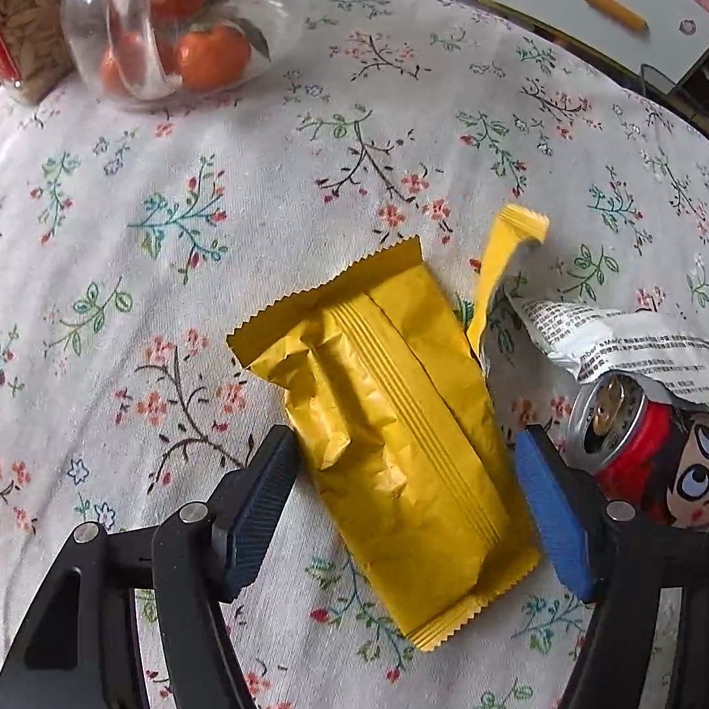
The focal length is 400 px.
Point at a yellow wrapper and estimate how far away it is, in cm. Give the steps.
Position in the image: (390, 412)
Endpoints: (320, 495), (489, 396)
Size in the image = √((489 − 320)² + (495 − 396)²) = 196 px
Real size ≈ 5.6 cm
Depth = focal length × real size ÷ size in the image = 400 × 5.6 ÷ 196 = 11.4 cm
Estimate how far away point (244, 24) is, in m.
0.13
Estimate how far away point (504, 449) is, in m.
0.12
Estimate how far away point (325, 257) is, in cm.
13.0
